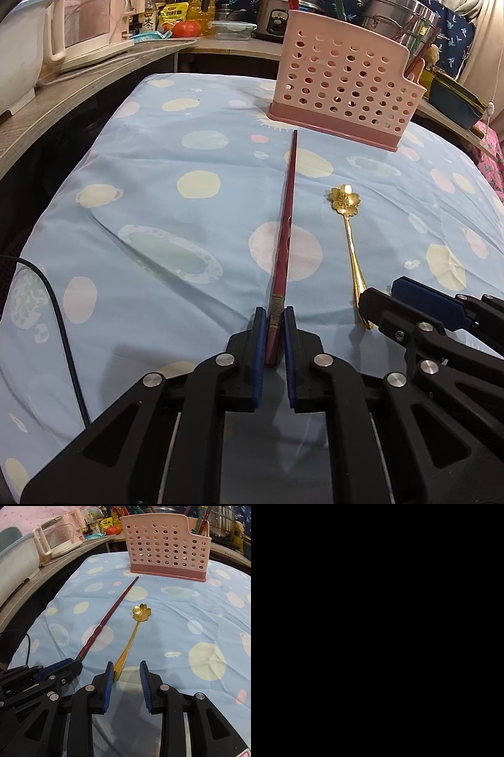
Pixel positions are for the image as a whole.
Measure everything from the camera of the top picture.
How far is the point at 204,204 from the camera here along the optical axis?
16.7 cm

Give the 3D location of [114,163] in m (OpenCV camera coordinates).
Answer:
(-0.131, -0.082, 0.186)

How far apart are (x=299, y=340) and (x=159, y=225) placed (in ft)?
0.378

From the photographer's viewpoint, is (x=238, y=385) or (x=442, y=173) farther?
(x=442, y=173)

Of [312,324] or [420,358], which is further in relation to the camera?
[312,324]

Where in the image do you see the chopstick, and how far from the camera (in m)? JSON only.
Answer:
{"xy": [287, 218], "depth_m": 0.164}

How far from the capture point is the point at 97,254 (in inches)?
5.28

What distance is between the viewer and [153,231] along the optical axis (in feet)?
0.490

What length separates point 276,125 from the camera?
0.248 meters

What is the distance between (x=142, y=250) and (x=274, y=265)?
84mm

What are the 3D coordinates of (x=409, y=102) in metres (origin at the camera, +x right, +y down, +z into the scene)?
(0.191, -0.190, 0.206)

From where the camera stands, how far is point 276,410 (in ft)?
0.320

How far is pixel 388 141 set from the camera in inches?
10.10

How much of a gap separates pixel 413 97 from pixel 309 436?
34.5cm

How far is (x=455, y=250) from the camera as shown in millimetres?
172

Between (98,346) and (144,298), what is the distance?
0.040 metres

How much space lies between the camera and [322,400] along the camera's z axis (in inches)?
2.51
